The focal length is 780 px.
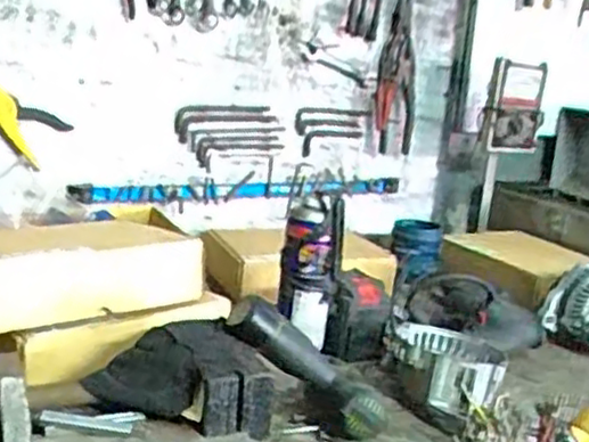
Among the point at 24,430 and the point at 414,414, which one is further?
the point at 414,414

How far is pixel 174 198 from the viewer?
4.562 ft

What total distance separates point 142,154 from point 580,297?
2.445ft

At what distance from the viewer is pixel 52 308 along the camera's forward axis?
101.1cm

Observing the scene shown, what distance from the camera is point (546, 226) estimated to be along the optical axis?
5.312 ft

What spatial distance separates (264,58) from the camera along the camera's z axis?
4.752ft

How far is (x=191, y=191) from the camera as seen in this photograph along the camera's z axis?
140.8cm

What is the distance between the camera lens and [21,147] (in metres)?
1.233

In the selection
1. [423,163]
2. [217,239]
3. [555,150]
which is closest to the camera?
[217,239]

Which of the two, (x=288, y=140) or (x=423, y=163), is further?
(x=423, y=163)

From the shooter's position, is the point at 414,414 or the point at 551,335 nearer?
the point at 414,414

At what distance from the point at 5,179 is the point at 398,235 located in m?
0.686

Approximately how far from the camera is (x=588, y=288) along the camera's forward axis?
1.152m

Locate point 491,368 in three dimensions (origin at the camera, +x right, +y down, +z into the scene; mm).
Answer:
(228, 171, 904)

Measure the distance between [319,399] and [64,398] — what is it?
0.313m

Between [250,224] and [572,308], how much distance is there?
60.6 cm

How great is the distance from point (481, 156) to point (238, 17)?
60.4 centimetres

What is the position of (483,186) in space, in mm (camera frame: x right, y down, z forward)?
(417, -77, 1724)

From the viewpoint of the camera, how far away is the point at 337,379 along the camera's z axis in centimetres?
85.9

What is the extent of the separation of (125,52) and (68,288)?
1.632ft

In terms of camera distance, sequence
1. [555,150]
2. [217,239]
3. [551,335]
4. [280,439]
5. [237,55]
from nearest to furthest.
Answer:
[280,439] < [551,335] < [217,239] < [237,55] < [555,150]

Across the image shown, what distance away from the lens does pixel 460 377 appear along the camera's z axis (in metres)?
0.879

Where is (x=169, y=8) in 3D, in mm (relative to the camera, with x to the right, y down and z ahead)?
(-214, -363, 1338)
